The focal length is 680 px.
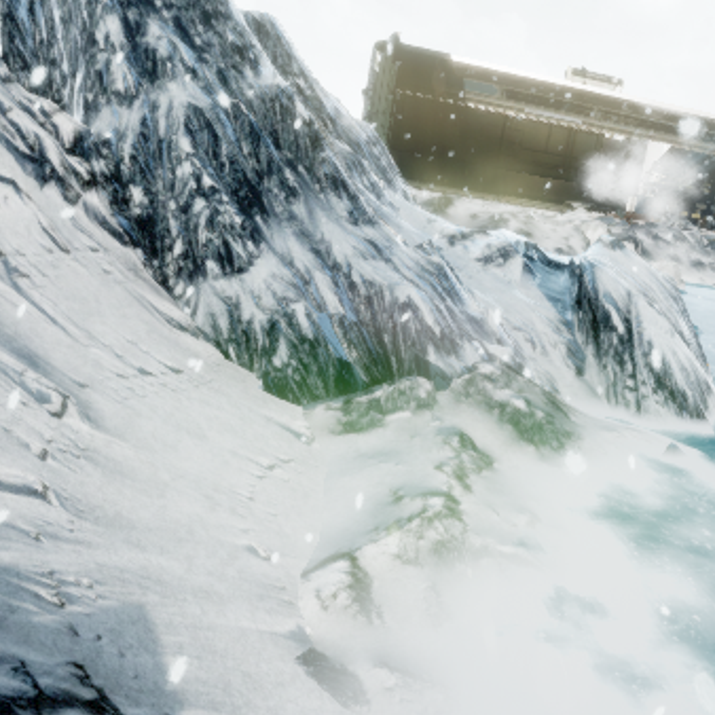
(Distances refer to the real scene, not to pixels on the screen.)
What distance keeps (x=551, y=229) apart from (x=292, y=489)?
1367 centimetres

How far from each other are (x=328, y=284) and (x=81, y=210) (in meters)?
2.09

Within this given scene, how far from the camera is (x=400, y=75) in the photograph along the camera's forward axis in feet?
66.7

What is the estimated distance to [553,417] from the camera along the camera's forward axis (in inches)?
230

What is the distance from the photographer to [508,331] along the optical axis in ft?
23.5

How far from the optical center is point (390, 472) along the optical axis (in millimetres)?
4801

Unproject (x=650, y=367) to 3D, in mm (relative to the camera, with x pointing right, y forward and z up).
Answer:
(3051, 6688, -101)

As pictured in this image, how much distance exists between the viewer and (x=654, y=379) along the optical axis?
21.9 ft

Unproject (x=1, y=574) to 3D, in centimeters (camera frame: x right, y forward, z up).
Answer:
(-125, 288, -75)

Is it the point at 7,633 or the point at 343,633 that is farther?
the point at 343,633

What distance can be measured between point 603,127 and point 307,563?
21580 mm

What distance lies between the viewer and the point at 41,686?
7.91ft

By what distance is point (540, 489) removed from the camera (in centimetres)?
503

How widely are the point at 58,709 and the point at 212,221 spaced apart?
14.8 ft

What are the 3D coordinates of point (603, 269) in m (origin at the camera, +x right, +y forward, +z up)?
(2.82, 7.32, 1.00)

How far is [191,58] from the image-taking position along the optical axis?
697cm

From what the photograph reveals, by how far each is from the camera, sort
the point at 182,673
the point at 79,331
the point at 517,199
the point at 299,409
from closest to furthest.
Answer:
the point at 182,673 < the point at 79,331 < the point at 299,409 < the point at 517,199

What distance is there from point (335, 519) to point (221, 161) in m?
3.78

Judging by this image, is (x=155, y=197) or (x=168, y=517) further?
(x=155, y=197)

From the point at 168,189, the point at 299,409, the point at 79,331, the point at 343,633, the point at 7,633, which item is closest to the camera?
the point at 7,633

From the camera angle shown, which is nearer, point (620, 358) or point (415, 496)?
point (415, 496)

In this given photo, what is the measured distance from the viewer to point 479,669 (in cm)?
346

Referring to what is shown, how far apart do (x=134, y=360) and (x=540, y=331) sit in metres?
4.34
